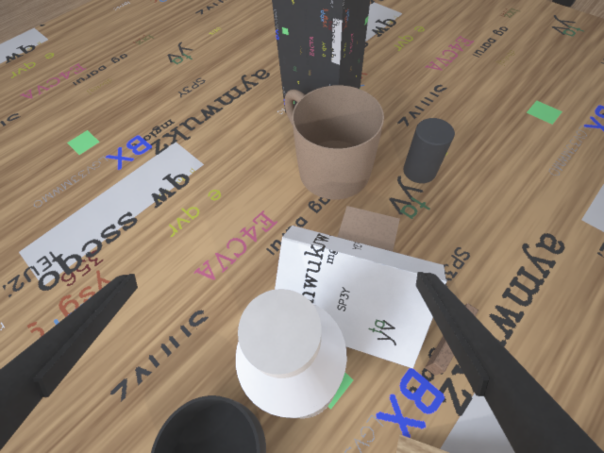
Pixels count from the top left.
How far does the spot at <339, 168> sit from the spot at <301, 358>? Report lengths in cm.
21.6

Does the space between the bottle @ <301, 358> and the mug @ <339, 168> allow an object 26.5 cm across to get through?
No

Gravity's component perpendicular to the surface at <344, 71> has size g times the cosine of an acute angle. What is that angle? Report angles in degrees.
90

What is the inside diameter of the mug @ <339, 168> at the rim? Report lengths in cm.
8.0

